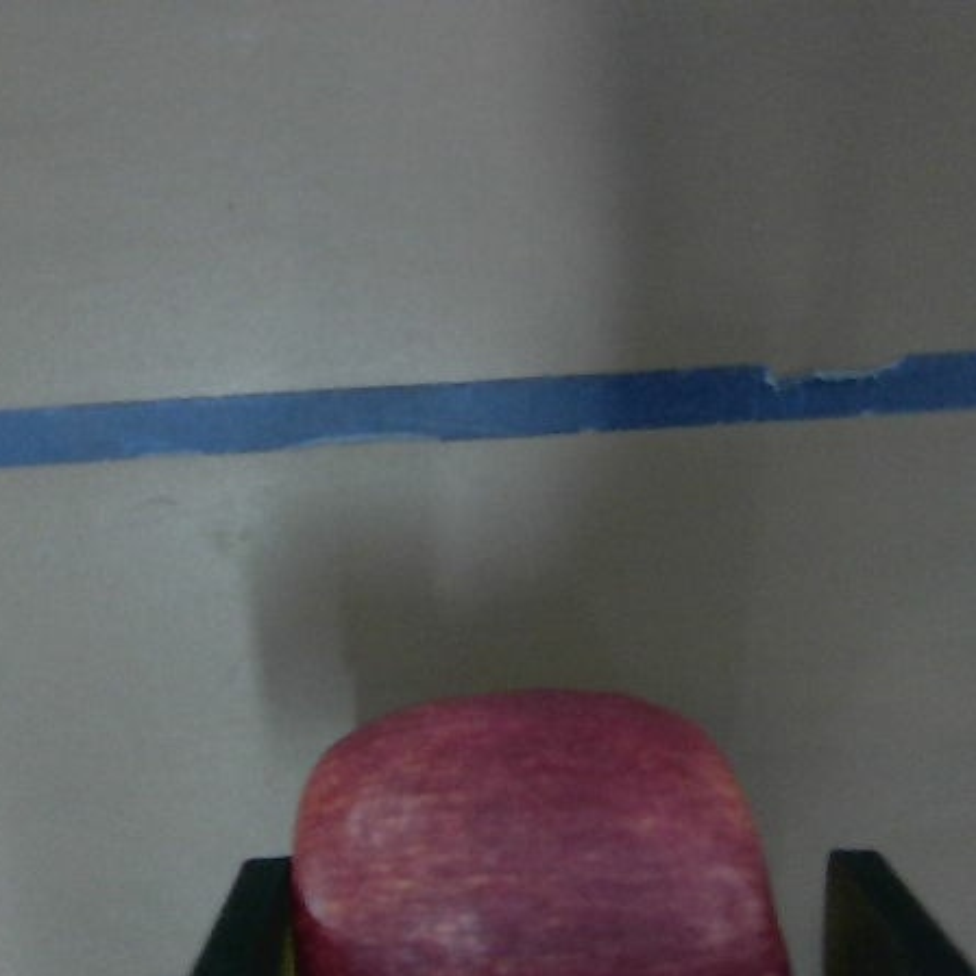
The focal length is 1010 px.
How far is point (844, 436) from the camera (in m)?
0.18
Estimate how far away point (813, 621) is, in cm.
18.5
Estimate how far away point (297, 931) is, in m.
0.14
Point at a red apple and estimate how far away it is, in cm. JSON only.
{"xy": [528, 870], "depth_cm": 12.6}
